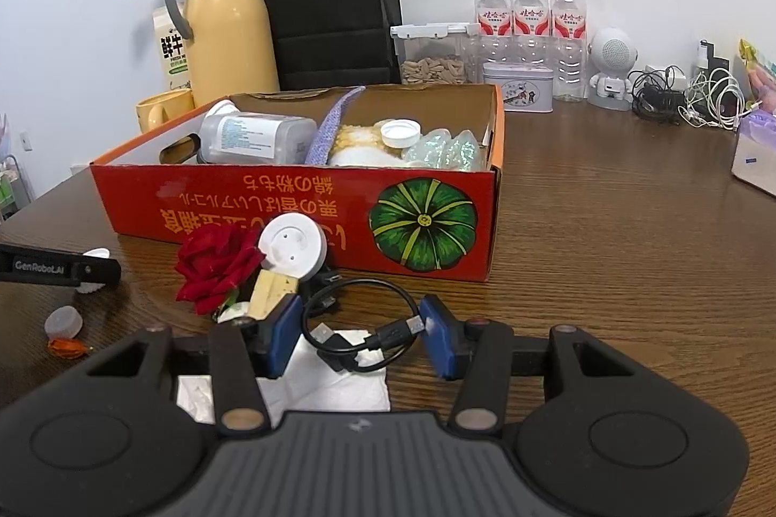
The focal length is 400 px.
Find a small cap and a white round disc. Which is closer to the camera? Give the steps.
Small cap: pixel (63, 320), depth ≈ 20.0 cm
White round disc: pixel (292, 243), depth ≈ 22.1 cm
Compare the depths: 20.0 < 22.1
Answer: small cap
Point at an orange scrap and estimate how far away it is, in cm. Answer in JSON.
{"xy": [65, 348], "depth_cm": 17.9}
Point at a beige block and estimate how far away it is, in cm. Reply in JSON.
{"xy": [270, 288], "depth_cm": 19.5}
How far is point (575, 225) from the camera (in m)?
0.261
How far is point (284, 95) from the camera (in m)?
0.447
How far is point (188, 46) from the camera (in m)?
0.511
